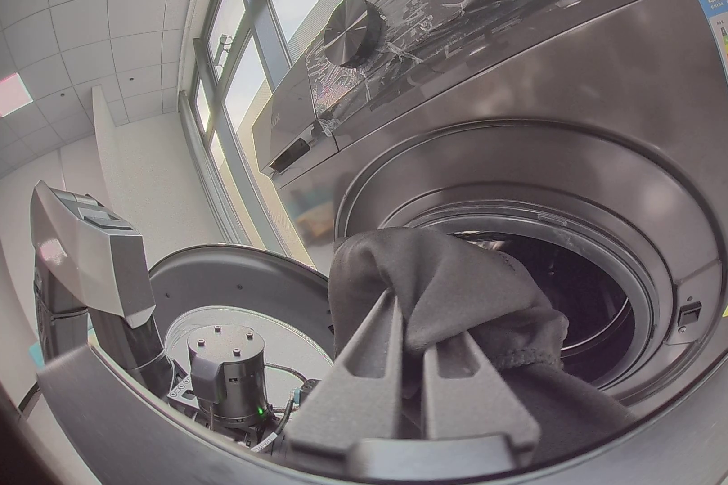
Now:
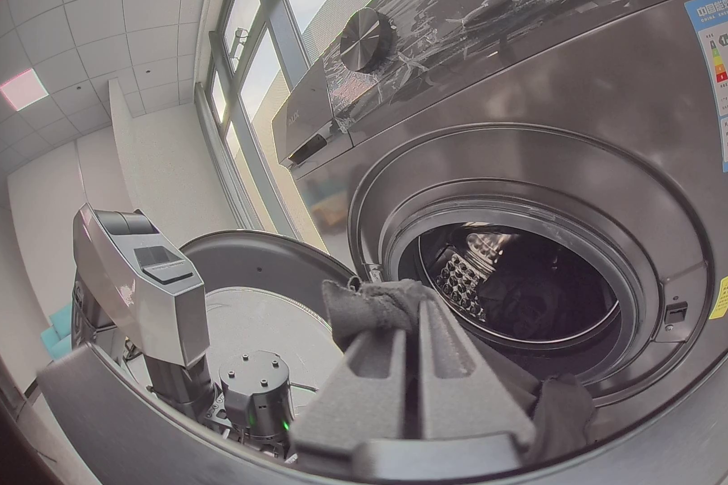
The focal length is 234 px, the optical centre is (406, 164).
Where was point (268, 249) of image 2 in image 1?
[249, 265]
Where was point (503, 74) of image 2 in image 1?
[507, 64]
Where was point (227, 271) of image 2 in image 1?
[207, 289]
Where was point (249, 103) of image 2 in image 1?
[234, 112]
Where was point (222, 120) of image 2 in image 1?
[206, 130]
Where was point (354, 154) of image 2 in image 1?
[340, 160]
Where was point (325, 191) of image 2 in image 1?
[311, 202]
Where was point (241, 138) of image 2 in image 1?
[226, 149]
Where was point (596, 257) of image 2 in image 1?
[610, 262]
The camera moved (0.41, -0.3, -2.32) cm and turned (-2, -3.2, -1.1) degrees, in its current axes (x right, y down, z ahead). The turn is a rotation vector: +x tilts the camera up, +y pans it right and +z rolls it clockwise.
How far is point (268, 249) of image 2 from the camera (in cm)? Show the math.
In image 1: (249, 265)
Lens distortion: too large to triangulate
Estimated depth ≈ 29.3 cm
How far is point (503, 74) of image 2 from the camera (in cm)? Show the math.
In image 1: (507, 64)
Lens distortion: too large to triangulate
Estimated depth ≈ 14.5 cm
